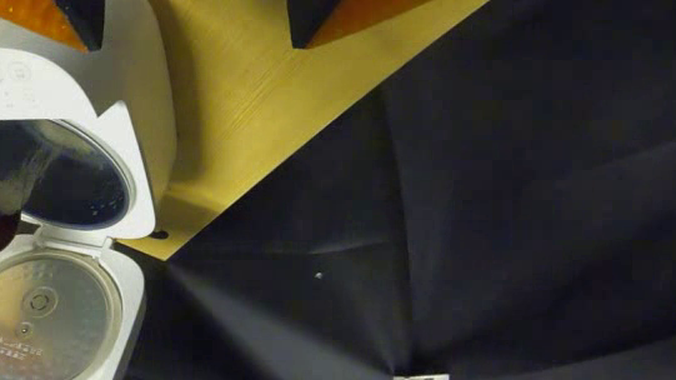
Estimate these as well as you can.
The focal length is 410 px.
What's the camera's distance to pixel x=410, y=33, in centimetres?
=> approx. 34.0cm
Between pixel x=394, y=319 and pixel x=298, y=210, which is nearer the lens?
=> pixel x=394, y=319
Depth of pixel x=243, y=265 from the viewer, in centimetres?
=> approx. 77.3cm
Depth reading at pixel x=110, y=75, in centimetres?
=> approx. 22.5cm
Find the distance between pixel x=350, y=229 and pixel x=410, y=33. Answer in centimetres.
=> approx. 52.8cm
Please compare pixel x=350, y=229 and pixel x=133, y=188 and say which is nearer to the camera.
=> pixel x=133, y=188
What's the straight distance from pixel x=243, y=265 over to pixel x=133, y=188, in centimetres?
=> approx. 47.8cm
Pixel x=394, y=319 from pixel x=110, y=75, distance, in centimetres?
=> approx. 60.9cm
